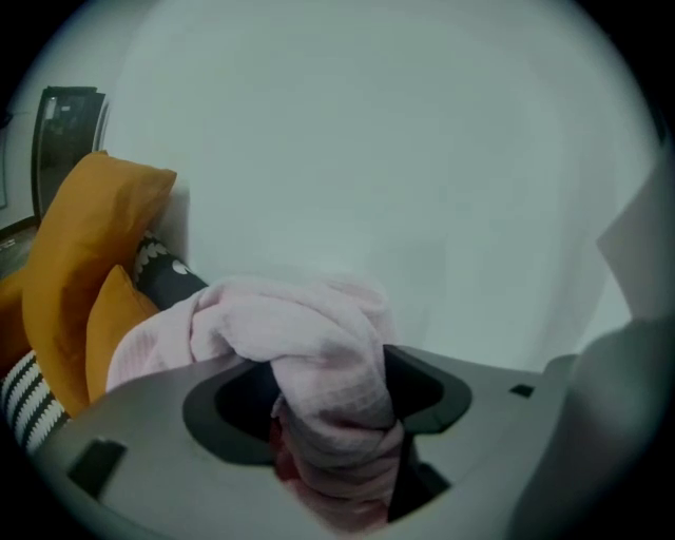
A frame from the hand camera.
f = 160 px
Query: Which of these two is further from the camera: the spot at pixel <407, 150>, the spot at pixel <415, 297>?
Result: The spot at pixel <415, 297>
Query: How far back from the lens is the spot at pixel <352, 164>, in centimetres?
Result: 13.1 centimetres
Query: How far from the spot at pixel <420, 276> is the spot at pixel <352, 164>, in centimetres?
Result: 13.3 centimetres
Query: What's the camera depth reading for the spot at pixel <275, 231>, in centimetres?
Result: 17.2 centimetres
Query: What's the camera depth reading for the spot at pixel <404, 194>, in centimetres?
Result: 13.2 centimetres
